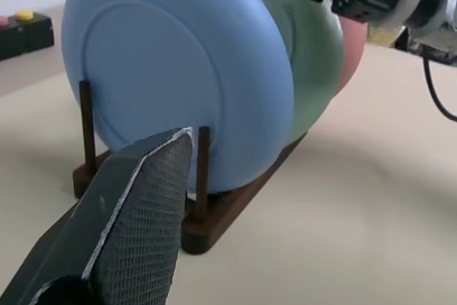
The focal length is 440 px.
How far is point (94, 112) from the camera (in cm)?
30.3
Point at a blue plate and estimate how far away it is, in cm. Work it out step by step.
Pixel: (173, 39)
Endpoints: (65, 10), (293, 104)
Span in the image = √((293 − 65)² + (104 − 10)²) = 247 px
Actual span ≈ 15.3 cm
Depth = focal length × actual span / span in the image = 440 × 15.3 / 247 = 27.3 cm
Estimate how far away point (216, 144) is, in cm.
27.5
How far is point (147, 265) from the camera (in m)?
0.073
